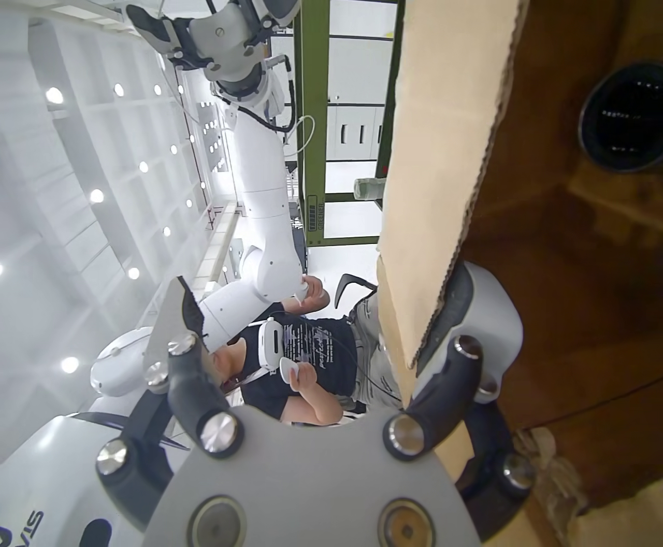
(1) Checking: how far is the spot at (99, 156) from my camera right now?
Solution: 404.7 centimeters.
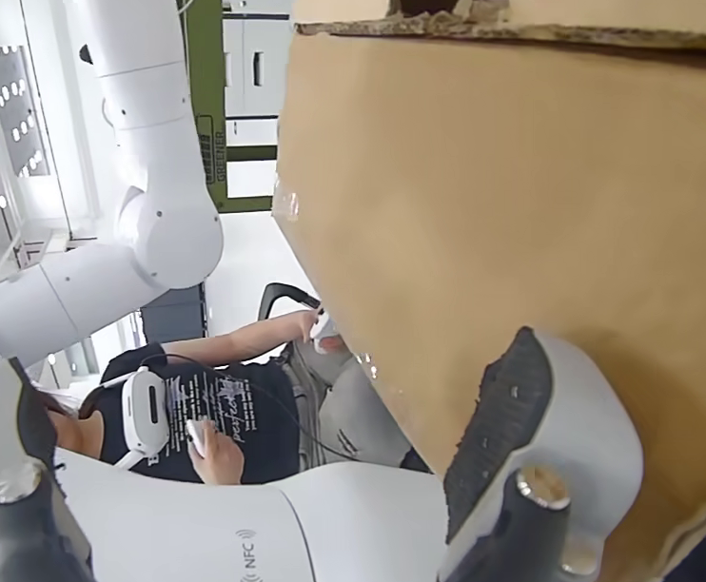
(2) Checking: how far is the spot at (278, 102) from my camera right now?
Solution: 183.7 centimeters.
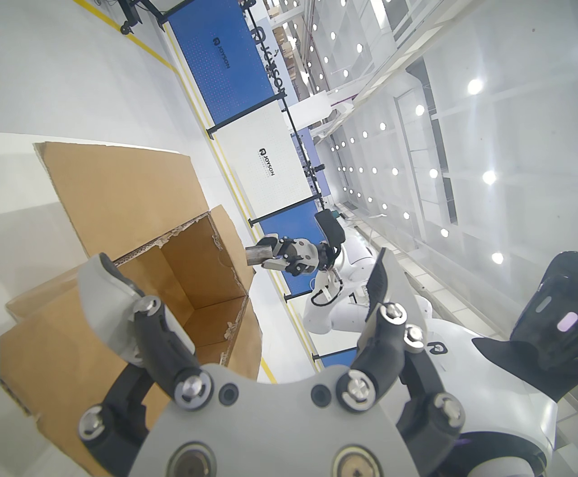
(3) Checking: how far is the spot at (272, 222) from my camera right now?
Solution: 330.7 centimeters.
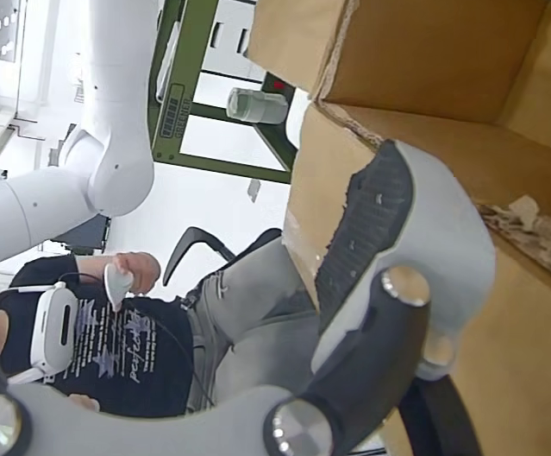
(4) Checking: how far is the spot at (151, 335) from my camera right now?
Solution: 86.3 centimeters.
